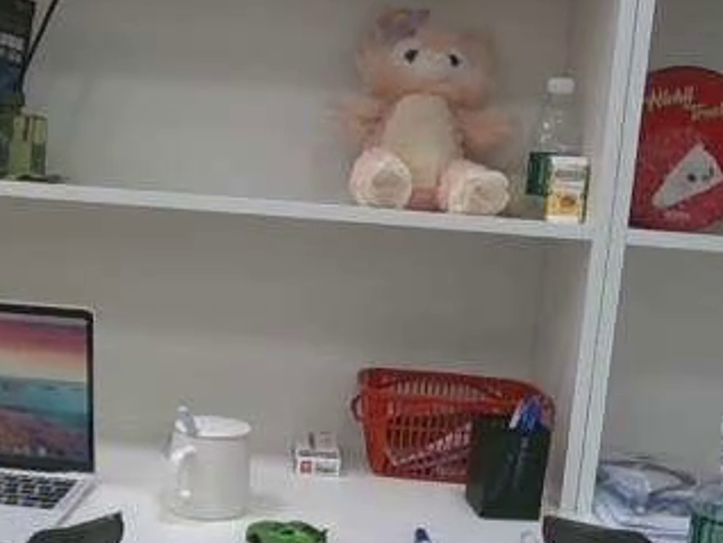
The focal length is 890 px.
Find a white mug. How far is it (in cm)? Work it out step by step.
Location: (210, 466)
Endpoints: (172, 466), (249, 468)
Size in pixels = √((249 − 172)² + (468 − 466)²) = 77 px
Real size ≈ 8.4 cm
Distance from the camera = focal length × real size ÷ size in pixels = 890 × 8.4 ÷ 77 = 97.1 cm
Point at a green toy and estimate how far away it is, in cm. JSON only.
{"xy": [287, 537], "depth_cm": 88.4}
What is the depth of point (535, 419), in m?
1.069
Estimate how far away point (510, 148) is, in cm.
124.7
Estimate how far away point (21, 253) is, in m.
1.322
